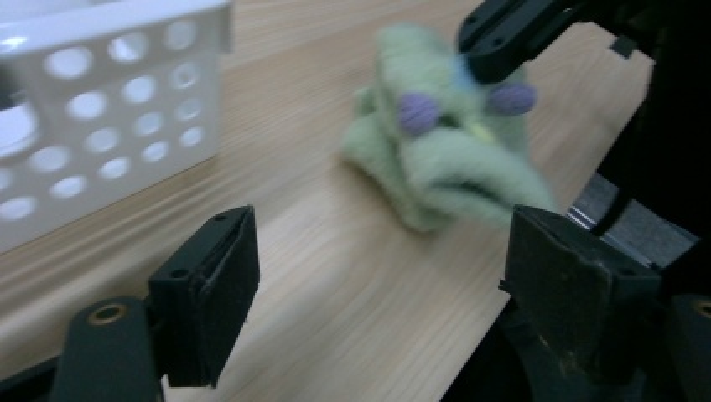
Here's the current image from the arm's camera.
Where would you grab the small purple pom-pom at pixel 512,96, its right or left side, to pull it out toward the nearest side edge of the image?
right

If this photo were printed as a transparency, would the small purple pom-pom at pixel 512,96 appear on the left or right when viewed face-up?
right

